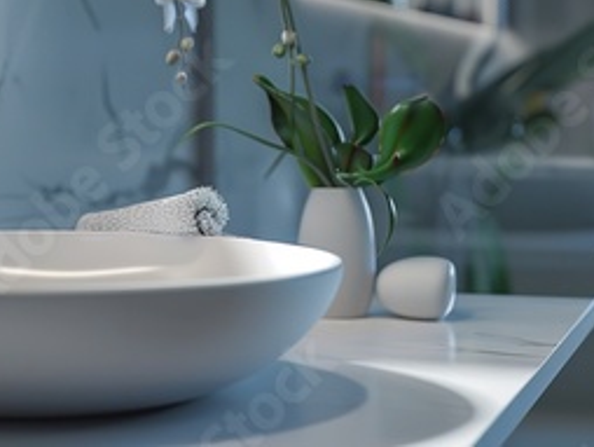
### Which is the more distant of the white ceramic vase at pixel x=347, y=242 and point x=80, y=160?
point x=80, y=160

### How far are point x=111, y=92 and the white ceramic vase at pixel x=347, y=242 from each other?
0.57 m

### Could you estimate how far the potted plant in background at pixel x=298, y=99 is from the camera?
1.84 m

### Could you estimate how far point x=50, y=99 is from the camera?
2.15 m

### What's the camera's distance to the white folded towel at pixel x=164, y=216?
1.67 m

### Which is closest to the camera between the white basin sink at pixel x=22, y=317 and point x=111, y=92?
the white basin sink at pixel x=22, y=317

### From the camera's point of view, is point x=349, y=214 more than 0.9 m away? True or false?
true

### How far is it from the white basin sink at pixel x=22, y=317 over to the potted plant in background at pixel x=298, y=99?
0.65 m

